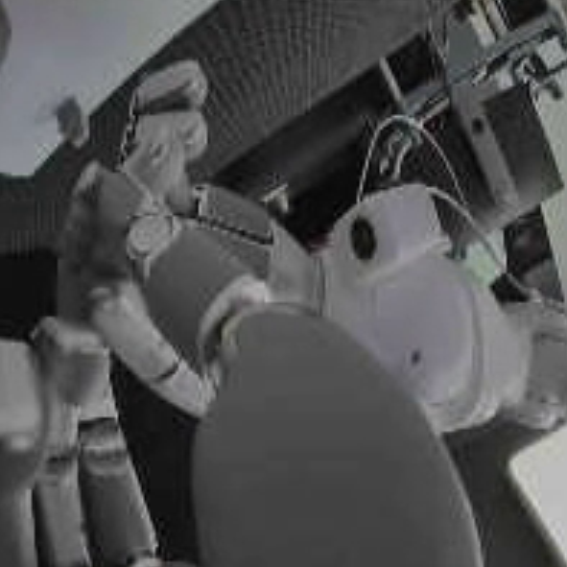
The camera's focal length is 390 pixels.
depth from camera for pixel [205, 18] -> 26.4 centimetres
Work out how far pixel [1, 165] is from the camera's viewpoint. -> 23.2 centimetres
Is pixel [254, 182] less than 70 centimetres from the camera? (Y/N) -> N
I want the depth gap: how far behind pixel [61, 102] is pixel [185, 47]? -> 5.4 centimetres
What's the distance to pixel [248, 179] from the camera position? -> 150.1 centimetres
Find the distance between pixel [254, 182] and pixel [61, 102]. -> 129.8 centimetres
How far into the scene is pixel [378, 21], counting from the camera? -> 47.7 centimetres
